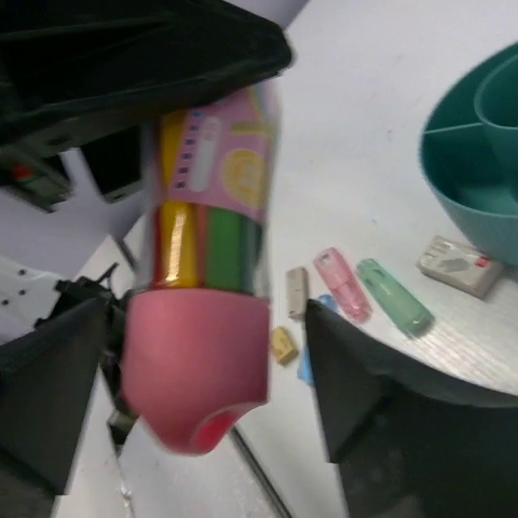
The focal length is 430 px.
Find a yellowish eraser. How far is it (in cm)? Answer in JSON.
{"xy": [283, 350], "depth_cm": 40.6}
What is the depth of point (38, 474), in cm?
9.6
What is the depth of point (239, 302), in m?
0.111
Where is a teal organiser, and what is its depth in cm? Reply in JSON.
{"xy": [489, 134], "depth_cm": 25.9}
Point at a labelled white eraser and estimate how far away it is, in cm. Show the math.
Position in the image: (459, 264)
Edges: (426, 251), (494, 280)
Size in the image = sqrt((494 - 426)^2 + (280 - 251)^2) = 74 px
True size ≈ 5.4 cm
Depth = focal length * true size / size in the image = 430 * 5.4 / 74 = 31.4 cm
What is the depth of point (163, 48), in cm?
11.5
